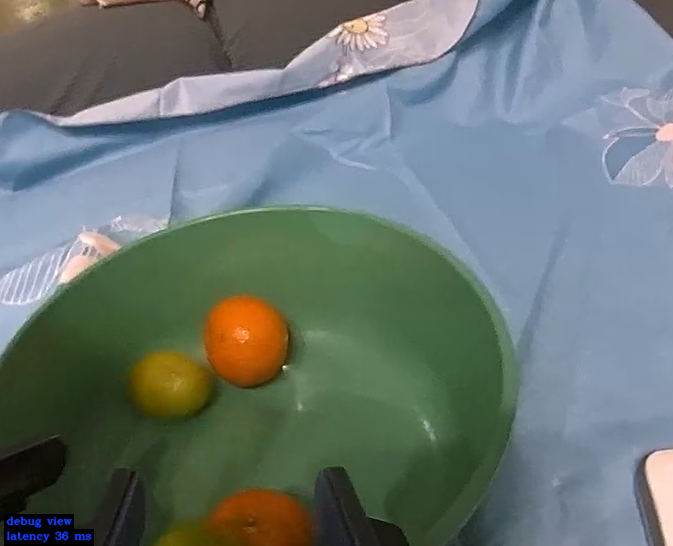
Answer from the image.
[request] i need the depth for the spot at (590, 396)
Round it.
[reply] 24cm
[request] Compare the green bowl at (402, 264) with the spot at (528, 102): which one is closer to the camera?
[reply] the green bowl at (402, 264)
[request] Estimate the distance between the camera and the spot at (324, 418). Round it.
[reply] 24cm
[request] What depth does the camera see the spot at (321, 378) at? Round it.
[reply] 25cm
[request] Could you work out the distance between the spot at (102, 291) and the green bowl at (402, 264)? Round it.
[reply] 15cm
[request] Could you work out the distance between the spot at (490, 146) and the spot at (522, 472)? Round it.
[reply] 36cm
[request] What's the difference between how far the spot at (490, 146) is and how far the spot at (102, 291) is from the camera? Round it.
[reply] 26cm
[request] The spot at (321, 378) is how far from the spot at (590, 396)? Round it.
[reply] 15cm
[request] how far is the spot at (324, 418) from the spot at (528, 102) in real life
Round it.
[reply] 47cm
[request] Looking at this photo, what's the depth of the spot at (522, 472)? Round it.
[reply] 21cm
